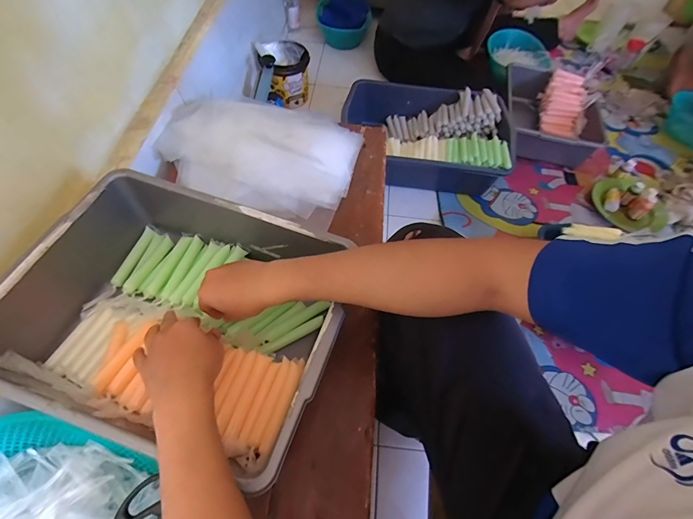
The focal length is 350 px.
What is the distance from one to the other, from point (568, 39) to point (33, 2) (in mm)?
2317

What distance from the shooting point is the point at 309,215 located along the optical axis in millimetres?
650

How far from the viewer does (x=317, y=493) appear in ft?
1.430

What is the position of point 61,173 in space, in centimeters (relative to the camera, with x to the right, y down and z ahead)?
(-44.0, -13.3, 54.7)

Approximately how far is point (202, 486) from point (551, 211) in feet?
3.797

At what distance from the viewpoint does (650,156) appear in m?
1.293

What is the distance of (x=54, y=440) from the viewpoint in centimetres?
40.1

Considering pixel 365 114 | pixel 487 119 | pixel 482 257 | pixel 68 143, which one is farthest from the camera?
pixel 365 114

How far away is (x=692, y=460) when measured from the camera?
0.679ft

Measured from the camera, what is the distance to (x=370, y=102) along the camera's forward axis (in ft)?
4.074

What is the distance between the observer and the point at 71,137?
558 millimetres

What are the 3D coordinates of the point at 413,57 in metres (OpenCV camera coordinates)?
(0.248, -0.748, 1.309)

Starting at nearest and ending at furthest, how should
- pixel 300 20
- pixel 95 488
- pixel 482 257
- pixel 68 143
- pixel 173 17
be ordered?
pixel 482 257 < pixel 95 488 < pixel 68 143 < pixel 173 17 < pixel 300 20

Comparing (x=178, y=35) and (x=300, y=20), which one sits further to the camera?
(x=300, y=20)

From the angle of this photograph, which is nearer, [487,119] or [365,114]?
[487,119]

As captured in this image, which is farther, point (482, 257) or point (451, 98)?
point (451, 98)

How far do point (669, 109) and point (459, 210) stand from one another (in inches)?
43.95

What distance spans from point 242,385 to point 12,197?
40.2cm

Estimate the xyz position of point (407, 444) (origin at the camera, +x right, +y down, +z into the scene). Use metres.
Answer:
(0.123, 0.375, 0.717)

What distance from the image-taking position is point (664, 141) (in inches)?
53.40

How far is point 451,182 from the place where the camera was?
105.7cm

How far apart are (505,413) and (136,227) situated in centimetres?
60.1

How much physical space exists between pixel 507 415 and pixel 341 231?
1.226 feet
